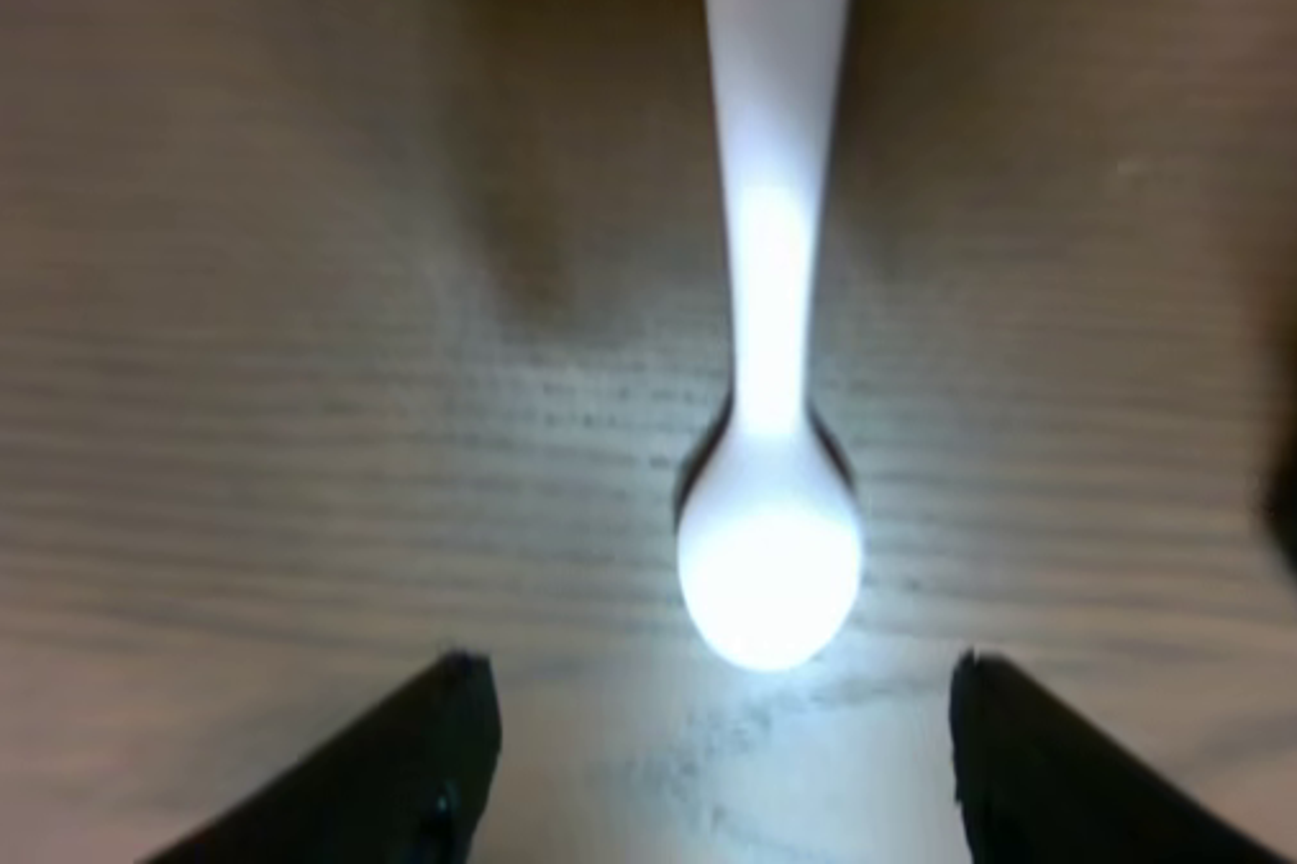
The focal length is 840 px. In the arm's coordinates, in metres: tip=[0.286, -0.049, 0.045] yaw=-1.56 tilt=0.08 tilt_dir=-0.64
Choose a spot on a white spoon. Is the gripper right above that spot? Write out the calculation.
White spoon: pixel (767, 516)
Going straight down, the gripper lands at: (694, 481)
Gap right in the picture ≈ 0.012 m
Gap up in the picture ≈ -0.005 m
Picture right, in the arm's axes = (cos(yaw), sin(yaw)) = (cos(-1.56), sin(-1.56)) = (0.011, -1.000)
Picture up, in the arm's axes = (-sin(yaw), cos(yaw)) = (1.000, 0.011)
Move = gap right × picture right + gap up × picture up = 0.012 × (0.011, -1.000) + (-0.005) × (1.000, 0.011) = (-0.005, -0.012) m
Goal = tip + move = (0.286, -0.049) + (-0.005, -0.012) = (0.281, -0.061) m
Distance to move = √((-0.005)² + (-0.012)²) = 0.013 m
Lined up (within 0.02 m)? 0.013 < 0.02, so yes
